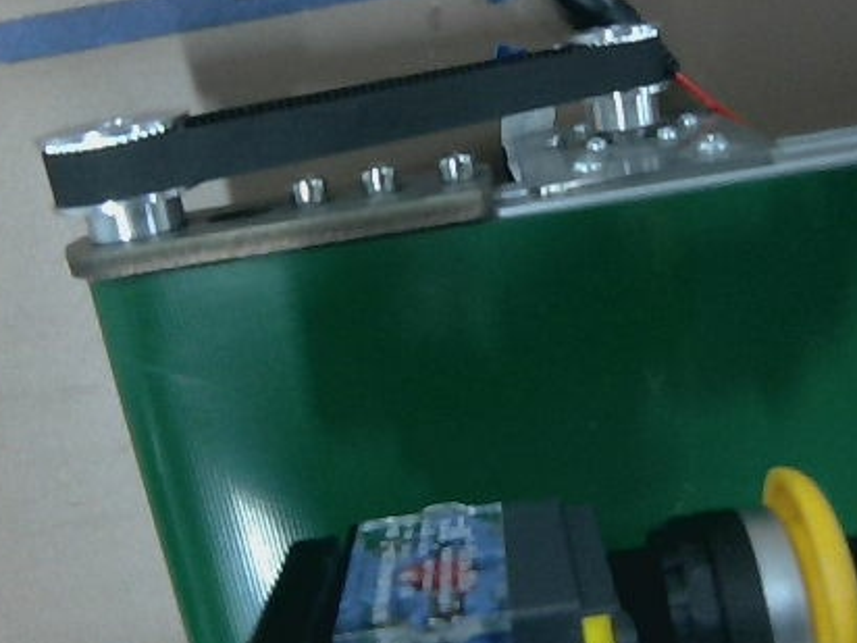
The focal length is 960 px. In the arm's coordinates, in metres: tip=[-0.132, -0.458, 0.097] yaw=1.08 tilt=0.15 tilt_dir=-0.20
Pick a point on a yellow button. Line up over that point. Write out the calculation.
Yellow button: pixel (610, 596)
Where the gripper would land: (563, 483)
Error right in the picture ≈ 0.000 m
Error up in the picture ≈ 0.016 m (as if seen from straight overhead; perspective puts the point's pixel below the landing spot)
Picture right, in the arm's axes = (cos(yaw), sin(yaw)) = (cos(1.08), sin(1.08)) = (0.471, 0.882)
Picture up, in the arm's axes = (-sin(yaw), cos(yaw)) = (-0.882, 0.471)
Move = error right × picture right + error up × picture up = 0.000 × (0.471, 0.882) + 0.016 × (-0.882, 0.471) = (-0.014, 0.008) m
New position = tip + move = (-0.132, -0.458) + (-0.014, 0.008) = (-0.146, -0.450) m
Length of the move = √((-0.014)² + 0.008²) = 0.016 m
Lined up to begin with (within 0.02 m)? 0.016 < 0.02, so yes
